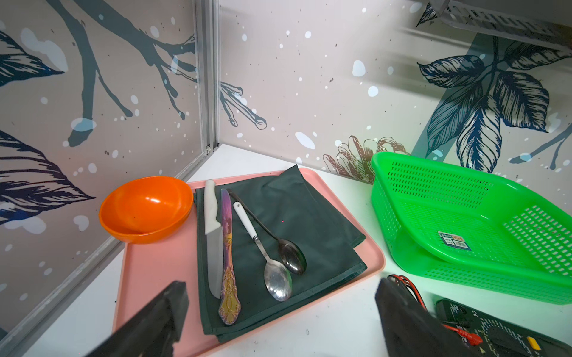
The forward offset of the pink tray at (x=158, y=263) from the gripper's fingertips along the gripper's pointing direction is 13 cm.
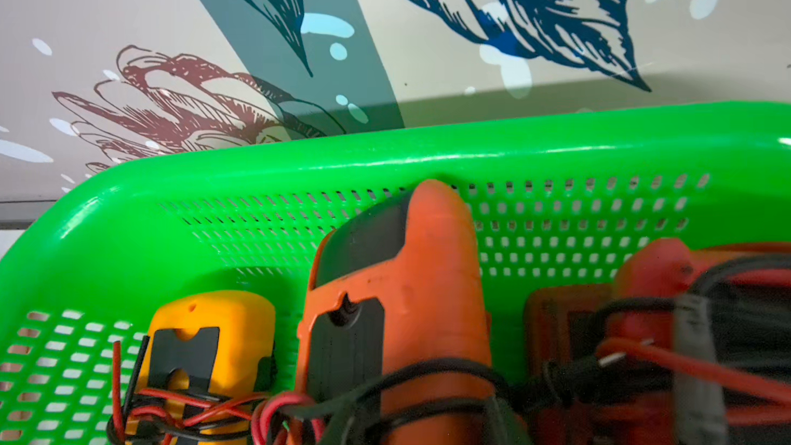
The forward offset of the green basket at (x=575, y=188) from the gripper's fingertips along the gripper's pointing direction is 6 cm.
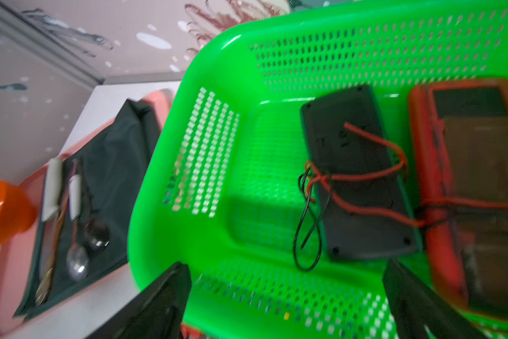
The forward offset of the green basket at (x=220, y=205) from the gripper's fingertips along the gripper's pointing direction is 14 cm.
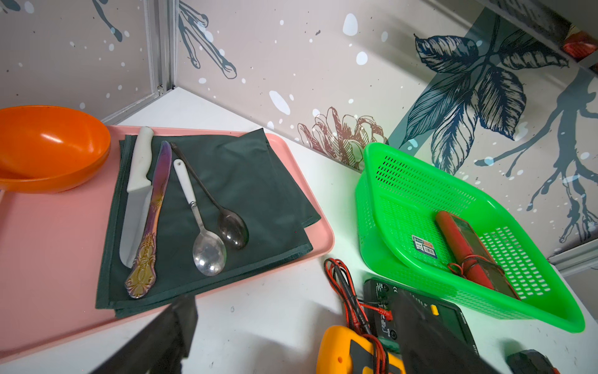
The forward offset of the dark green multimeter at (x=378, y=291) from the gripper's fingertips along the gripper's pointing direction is 14 cm.
